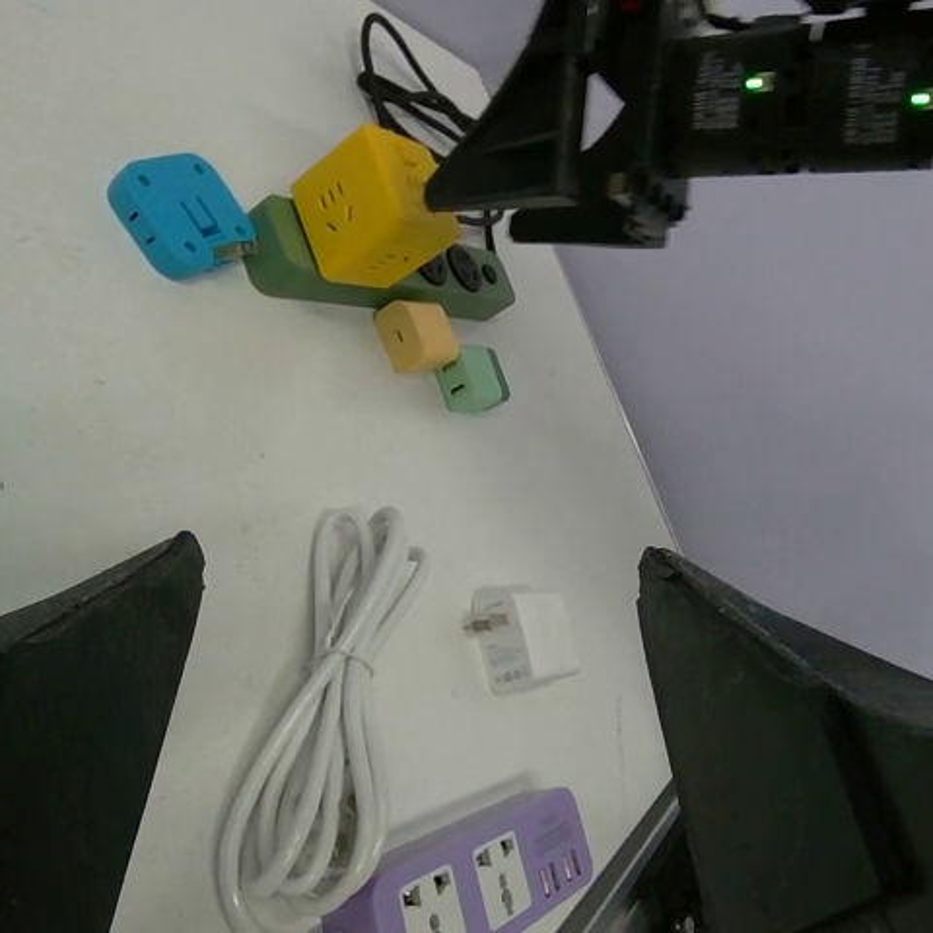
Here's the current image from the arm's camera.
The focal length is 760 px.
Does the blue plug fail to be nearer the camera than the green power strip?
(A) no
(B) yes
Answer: A
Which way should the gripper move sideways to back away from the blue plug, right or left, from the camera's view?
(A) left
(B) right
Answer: B
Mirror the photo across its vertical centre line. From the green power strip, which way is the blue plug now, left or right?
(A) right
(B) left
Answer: A
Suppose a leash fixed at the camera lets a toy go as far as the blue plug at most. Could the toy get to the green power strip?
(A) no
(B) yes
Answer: A
